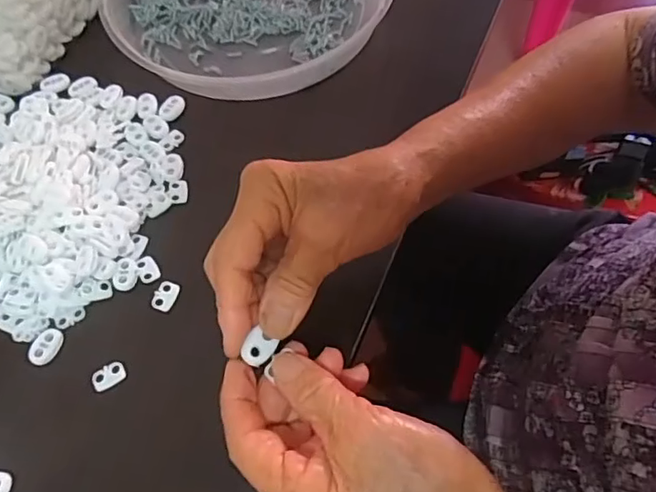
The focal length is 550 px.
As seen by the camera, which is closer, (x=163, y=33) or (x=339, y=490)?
(x=339, y=490)

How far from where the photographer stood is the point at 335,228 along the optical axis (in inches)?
9.93

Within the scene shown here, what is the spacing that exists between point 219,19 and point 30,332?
11.19 inches

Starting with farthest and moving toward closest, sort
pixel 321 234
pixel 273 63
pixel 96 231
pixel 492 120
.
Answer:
pixel 273 63 > pixel 96 231 > pixel 492 120 > pixel 321 234

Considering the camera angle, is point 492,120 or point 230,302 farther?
point 492,120

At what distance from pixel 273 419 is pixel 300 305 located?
0.182ft

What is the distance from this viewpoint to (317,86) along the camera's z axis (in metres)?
0.421

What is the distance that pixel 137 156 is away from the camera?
15.78 inches

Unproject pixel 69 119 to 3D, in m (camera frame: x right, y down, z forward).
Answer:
(-0.191, -0.093, 0.413)

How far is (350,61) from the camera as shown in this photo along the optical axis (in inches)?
16.50

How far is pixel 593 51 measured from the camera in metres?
0.320

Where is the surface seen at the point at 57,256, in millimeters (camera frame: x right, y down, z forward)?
(-173, 7, 358)

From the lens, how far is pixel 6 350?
1.124 ft

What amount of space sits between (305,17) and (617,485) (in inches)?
15.74

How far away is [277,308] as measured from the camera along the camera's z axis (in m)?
0.267

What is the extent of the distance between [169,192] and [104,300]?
0.086 m

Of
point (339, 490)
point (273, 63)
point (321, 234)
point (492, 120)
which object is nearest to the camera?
point (339, 490)

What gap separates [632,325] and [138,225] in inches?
12.46

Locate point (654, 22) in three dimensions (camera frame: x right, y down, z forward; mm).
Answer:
(191, -131, 313)

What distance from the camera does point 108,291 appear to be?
356 millimetres

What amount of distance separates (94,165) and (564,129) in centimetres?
31.8

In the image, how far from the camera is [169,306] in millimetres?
350

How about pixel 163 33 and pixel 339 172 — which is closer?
pixel 339 172
